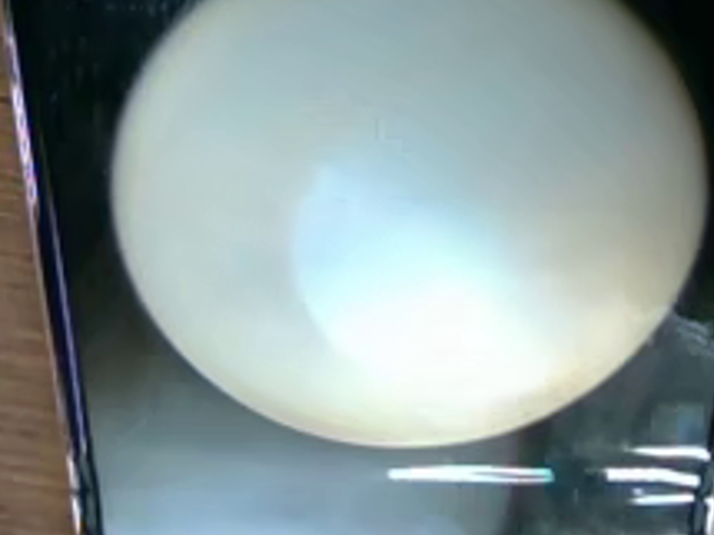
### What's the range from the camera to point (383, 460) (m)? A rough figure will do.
0.12

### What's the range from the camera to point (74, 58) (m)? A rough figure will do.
0.10

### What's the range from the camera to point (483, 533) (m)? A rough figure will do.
0.13

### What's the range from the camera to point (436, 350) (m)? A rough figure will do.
0.11

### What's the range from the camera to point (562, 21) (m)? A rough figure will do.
0.09

